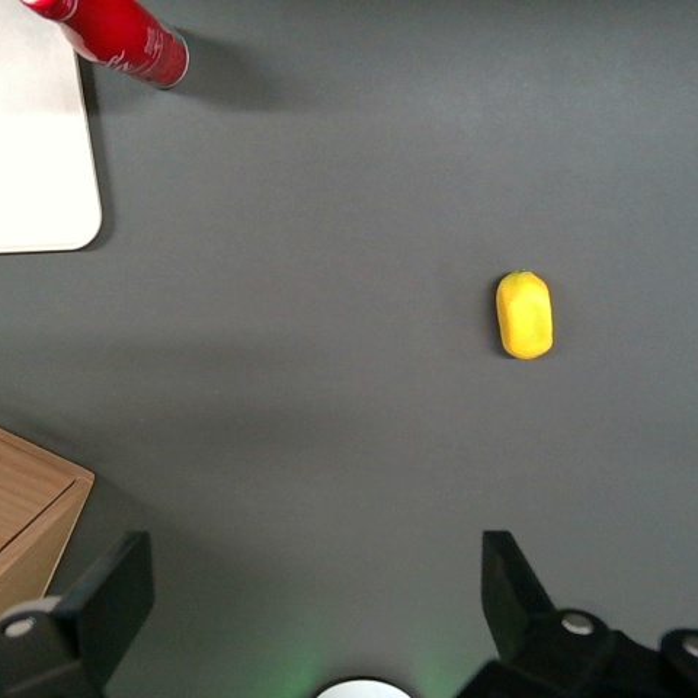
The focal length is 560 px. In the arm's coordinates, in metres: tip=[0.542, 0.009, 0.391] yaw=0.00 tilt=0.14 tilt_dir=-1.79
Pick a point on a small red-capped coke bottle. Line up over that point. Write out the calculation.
Small red-capped coke bottle: pixel (117, 35)
Where the gripper would land: (348, 298)
Gap right in the picture ≈ -0.147 m
Gap up in the picture ≈ 0.202 m
Picture right, in the arm's axes = (cos(yaw), sin(yaw)) = (cos(0.00), sin(0.00)) = (1.000, 0.000)
Picture up, in the arm's axes = (-sin(yaw), cos(yaw)) = (0.000, 1.000)
Move = gap right × picture right + gap up × picture up = -0.147 × (1.000, 0.000) + 0.202 × (0.000, 1.000) = (-0.147, 0.202) m
Goal = tip + move = (0.542, 0.009) + (-0.147, 0.202) = (0.395, 0.211) m
Distance to move = √((-0.147)² + 0.202²) = 0.250 m
Lined up before the move (within 0.02 m)? 0.250 ≥ 0.02, so no
